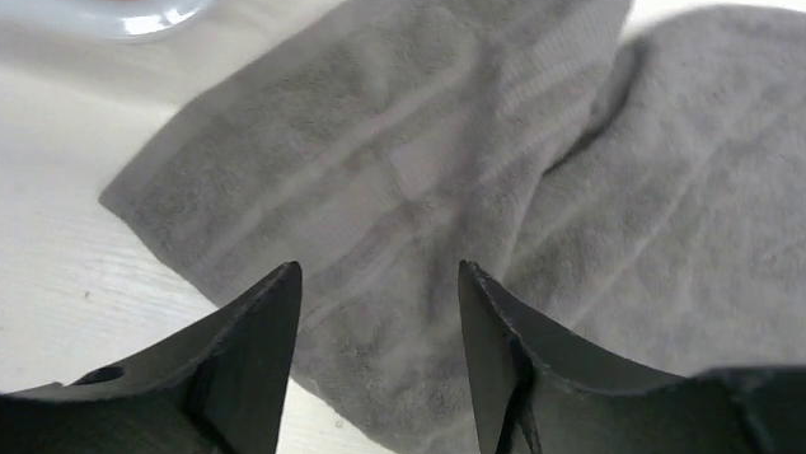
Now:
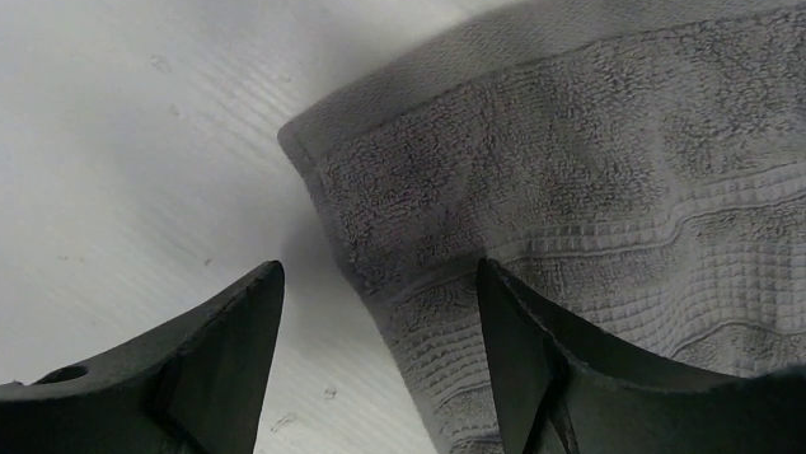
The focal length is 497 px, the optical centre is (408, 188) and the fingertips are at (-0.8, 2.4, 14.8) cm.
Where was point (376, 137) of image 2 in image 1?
[155, 183]
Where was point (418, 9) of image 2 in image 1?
[153, 112]
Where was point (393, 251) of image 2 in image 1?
[187, 240]
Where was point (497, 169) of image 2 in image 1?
[225, 176]
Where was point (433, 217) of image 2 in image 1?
[202, 213]
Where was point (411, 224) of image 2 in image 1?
[191, 221]
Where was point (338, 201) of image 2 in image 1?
[147, 225]
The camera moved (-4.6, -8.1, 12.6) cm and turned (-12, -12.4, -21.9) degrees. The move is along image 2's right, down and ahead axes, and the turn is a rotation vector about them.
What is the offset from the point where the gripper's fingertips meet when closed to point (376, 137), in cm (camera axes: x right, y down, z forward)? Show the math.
Match in image 1: (155, 183)
Lens distortion: small
Corrected for the turn = (155, 183) rotated by (12, 12.4, 21.9) degrees = (307, 12)
Parallax in y = 12 - 137 = -125 px
Pixels from centre = 12 - 188 = -176 px
Depth = (focal length · move down - pixels from centre · move ahead) / parallax = (497 · (-8.1) - (-176) · 12.6) / (-125) = (-4025.7 - (-2217.6)) / (-125) = -1808.1 / (-125) = 14.5 cm
Right of the camera = (x - centre x) · depth / focal length = (376 - 408) · 14.5 / 497 = -0.9 cm
Down from the camera = (y - centre y) · depth / focal length = (137 - 188) · 14.5 / 497 = -1.5 cm
From the fingertips = (right, down, depth) - fingertips = (-0.9, -1.5, 14.5) - (-0.8, 2.4, 14.8) = (-0.1, -3.9, -0.3) cm
Would closing now pinch that exact spot? no
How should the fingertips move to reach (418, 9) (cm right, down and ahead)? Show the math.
Match in image 1: (153, 112)
Lens distortion: small
Corrected for the turn = (153, 112) rotated by (12, 12.4, 21.9) degrees = (327, -59)
Parallax in x = 327 - 418 = -91 px
Pixels from centre = 327 - 408 = -81 px
Depth = (focal length · move right - pixels from centre · move ahead) / parallax = (497 · (-4.6) - (-81) · 12.6) / (-91) = (-2286.2 - (-1020.6)) / (-91) = -1265.6 / (-91) = 13.9 cm
Right of the camera = (x - centre x) · depth / focal length = (418 - 408) · 13.9 / 497 = 0.3 cm
Down from the camera = (y - centre y) · depth / focal length = (9 - 188) · 13.9 / 497 = -5.0 cm
From the fingertips = (right, down, depth) - fingertips = (0.3, -5.0, 13.9) - (-0.8, 2.4, 14.8) = (1.1, -7.4, -0.9) cm
Would closing now pinch that exact spot? no
